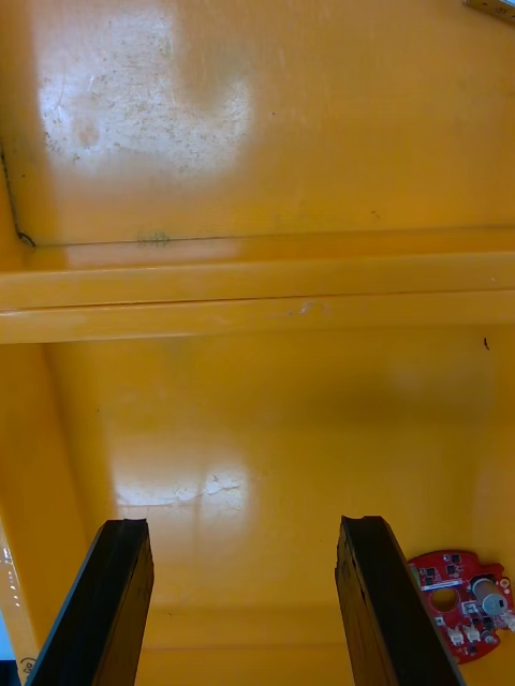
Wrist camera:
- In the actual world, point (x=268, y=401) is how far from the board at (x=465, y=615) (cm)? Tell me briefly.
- Around 21.2 cm.
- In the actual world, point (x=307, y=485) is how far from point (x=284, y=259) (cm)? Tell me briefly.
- Around 16.9 cm.
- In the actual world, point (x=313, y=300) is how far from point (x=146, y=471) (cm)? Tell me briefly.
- Around 17.3 cm.
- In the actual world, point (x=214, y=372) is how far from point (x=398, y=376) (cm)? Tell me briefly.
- Around 11.0 cm.
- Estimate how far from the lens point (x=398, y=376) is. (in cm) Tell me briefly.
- 25.0 cm from the camera.
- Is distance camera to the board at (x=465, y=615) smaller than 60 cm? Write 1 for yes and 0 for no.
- 1
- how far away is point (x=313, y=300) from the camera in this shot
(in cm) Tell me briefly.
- About 17.2 cm from the camera.
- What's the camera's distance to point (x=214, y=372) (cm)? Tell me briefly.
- The depth is 25.2 cm.
